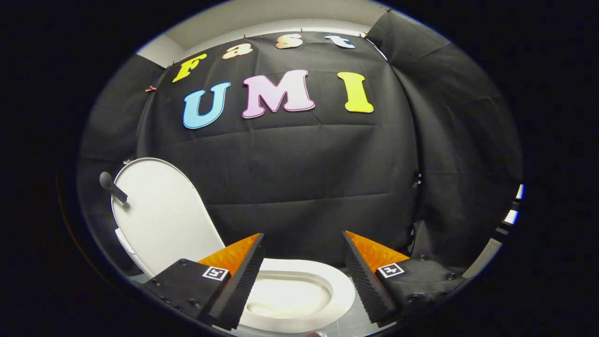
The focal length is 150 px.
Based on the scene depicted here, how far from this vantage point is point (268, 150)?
2.141 feet

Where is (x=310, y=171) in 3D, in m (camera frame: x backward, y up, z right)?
(-0.672, -0.003, 0.028)

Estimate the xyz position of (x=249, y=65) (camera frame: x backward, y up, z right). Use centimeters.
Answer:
(-60.6, 69.1, -31.0)

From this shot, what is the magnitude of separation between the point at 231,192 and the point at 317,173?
1.365 feet

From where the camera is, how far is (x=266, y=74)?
2.031 feet

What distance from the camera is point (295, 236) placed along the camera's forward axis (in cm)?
69.3

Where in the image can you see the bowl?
(299, 292)

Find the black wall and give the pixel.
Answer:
(309, 178)

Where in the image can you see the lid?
(162,213)

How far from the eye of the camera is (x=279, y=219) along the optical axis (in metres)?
0.681

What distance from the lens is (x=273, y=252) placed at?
2.278 feet

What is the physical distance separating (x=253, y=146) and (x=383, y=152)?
2.060 feet

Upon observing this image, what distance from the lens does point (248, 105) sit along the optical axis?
62.6 centimetres

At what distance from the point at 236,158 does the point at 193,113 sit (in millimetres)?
415

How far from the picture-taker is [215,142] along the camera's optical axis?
62.9 centimetres

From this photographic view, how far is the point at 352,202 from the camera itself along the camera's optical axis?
27.34 inches

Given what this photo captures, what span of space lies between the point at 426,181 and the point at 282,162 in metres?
0.803

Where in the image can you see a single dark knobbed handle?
(112, 186)

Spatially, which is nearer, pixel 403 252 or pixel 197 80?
pixel 197 80
